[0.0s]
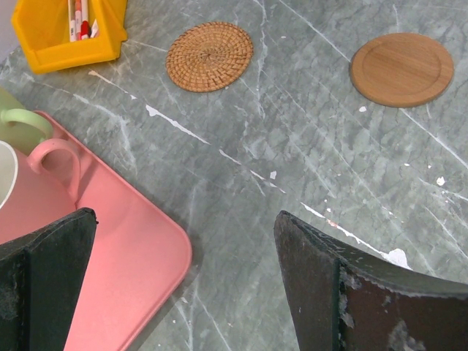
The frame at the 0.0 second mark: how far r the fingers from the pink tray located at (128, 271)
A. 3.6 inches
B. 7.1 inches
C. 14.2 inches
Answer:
B. 7.1 inches
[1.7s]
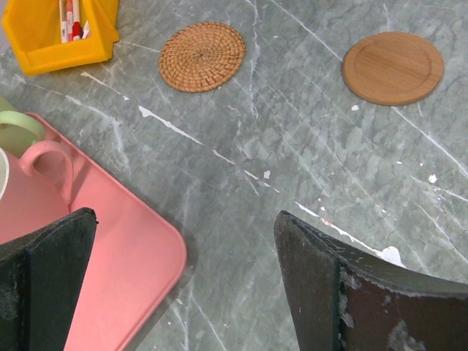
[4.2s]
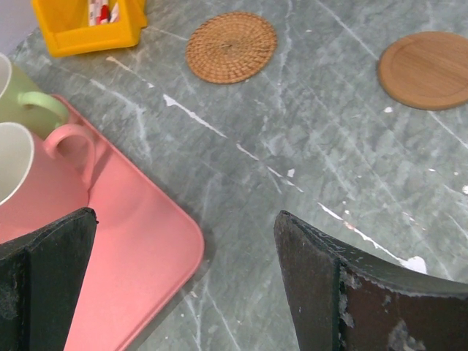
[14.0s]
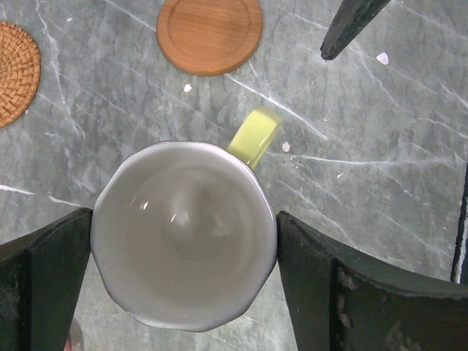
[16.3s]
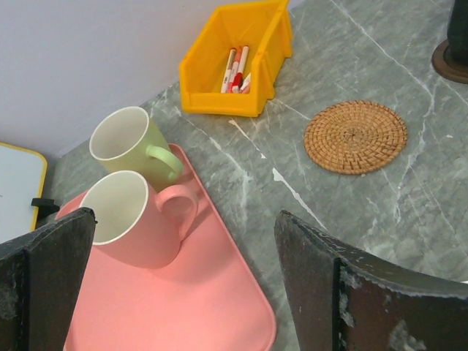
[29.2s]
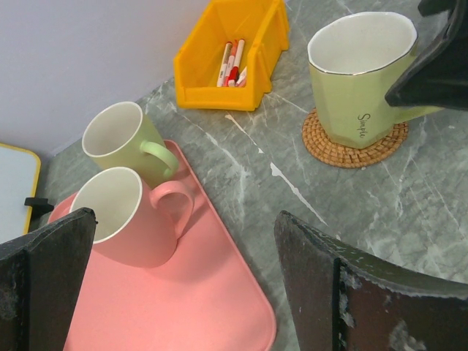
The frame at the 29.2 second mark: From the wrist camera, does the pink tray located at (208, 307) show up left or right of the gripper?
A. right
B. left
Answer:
A. right
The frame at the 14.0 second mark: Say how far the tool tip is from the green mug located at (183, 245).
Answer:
0.6 inches.
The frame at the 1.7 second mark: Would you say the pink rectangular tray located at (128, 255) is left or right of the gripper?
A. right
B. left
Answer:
B. left
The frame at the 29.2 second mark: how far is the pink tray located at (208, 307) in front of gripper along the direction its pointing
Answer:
0.6 inches.
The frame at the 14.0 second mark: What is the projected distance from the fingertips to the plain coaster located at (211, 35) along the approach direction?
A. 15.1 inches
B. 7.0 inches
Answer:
B. 7.0 inches
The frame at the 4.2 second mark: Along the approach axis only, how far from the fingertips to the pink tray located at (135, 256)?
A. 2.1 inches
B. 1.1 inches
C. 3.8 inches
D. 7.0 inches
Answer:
A. 2.1 inches
